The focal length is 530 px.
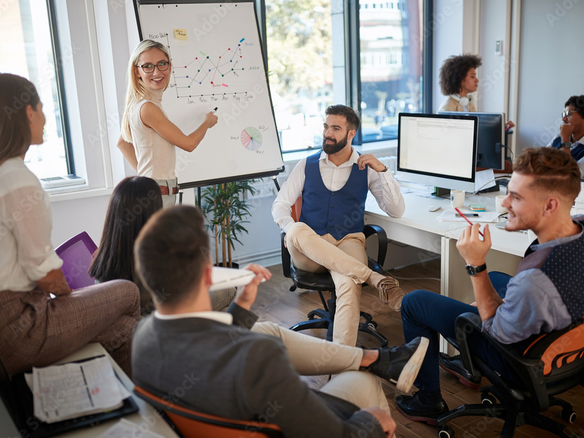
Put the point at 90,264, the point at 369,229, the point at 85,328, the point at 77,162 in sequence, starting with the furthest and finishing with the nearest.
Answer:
the point at 77,162
the point at 369,229
the point at 90,264
the point at 85,328

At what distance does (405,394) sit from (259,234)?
217 centimetres

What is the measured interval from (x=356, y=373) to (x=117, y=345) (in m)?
0.82

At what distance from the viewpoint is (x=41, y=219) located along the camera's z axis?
159cm

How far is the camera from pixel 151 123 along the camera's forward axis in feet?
8.85

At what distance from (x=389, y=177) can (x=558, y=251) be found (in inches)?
53.2

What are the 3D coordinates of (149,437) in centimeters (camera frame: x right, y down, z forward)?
(-31, 48, 116)

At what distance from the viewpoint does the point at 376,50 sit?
200 inches

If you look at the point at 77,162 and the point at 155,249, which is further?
the point at 77,162

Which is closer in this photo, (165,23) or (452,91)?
(165,23)

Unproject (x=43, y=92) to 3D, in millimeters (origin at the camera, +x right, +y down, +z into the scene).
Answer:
(-1643, -839, 3497)

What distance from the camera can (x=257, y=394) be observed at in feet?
3.65

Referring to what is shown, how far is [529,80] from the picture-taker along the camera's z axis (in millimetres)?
4938

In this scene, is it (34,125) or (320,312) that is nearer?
(34,125)

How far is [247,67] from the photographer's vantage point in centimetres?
344

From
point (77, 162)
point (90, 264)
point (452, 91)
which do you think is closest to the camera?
point (90, 264)

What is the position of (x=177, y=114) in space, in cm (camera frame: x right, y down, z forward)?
(-69, -63, 317)

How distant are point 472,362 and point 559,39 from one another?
3.87m

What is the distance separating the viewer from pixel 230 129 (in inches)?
134

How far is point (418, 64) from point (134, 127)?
3590 millimetres

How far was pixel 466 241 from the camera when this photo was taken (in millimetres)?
1806

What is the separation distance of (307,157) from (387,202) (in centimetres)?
53

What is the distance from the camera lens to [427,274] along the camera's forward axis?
397cm
